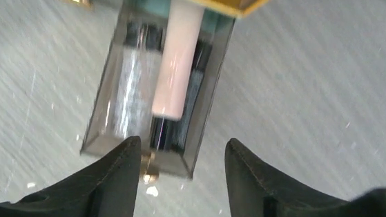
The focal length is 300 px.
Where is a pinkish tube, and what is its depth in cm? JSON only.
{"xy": [179, 55], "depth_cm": 22.5}
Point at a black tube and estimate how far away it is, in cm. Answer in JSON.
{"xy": [193, 93], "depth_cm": 25.4}
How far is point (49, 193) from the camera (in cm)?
7.8
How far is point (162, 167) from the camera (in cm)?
23.3
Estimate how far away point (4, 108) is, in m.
0.252
